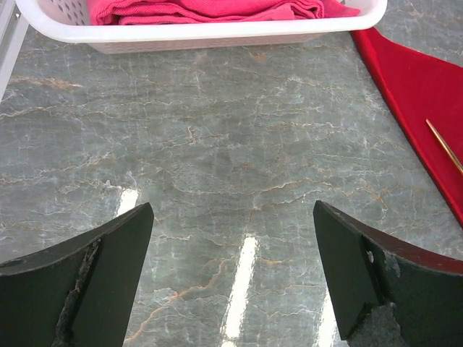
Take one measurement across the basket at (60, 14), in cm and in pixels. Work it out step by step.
Physical size ~ 31.1 cm
Edge pixels: (33, 27), (370, 27)
Size in pixels = 370 - 33 = 337 px
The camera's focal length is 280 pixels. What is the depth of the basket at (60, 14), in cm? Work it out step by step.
Depth = focal length * physical size / size in pixels = 280 * 31.1 / 337 = 25.8 cm
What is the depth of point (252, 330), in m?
0.345
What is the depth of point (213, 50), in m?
0.358
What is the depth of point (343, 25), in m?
0.284
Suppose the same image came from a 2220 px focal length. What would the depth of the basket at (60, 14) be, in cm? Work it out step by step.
Depth = focal length * physical size / size in pixels = 2220 * 31.1 / 337 = 204.9 cm
